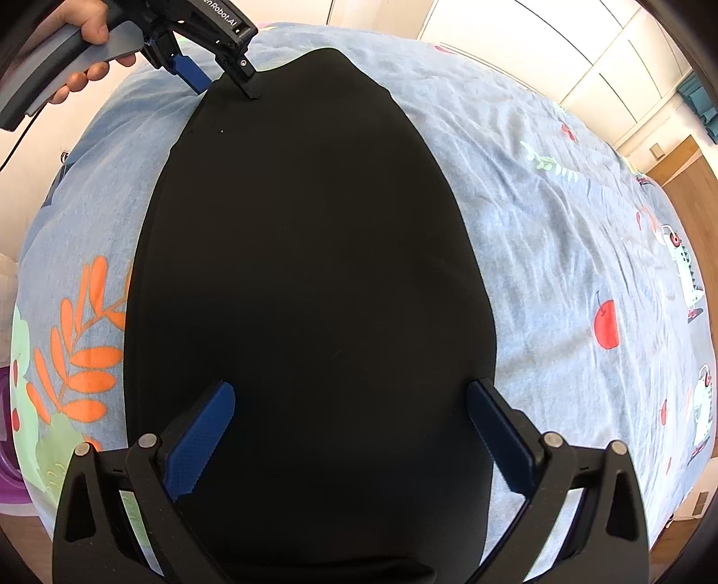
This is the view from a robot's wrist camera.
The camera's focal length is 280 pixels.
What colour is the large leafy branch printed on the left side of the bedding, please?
The leafy branch is orange.
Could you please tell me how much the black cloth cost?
Sorry, I can't tell from the photo.
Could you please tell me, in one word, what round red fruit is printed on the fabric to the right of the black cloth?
Apple
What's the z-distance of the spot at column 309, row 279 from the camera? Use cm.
11.9 cm
